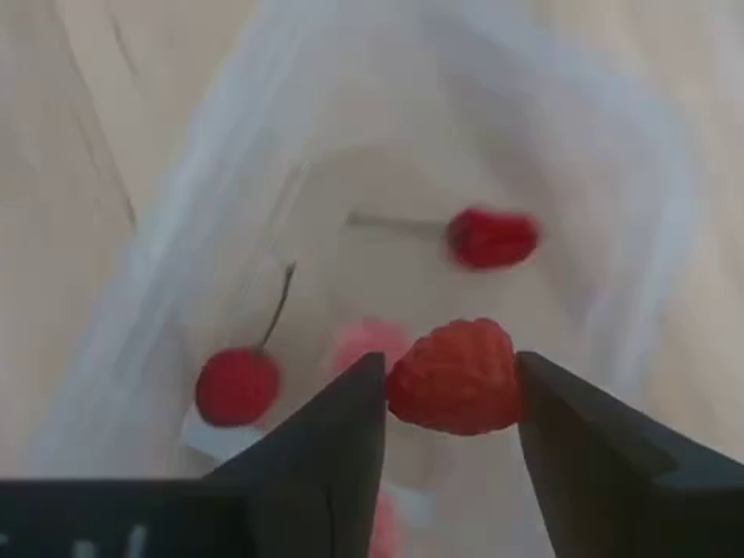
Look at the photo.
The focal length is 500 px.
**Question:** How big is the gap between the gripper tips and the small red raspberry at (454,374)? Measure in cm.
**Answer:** Something like 1.5 cm.

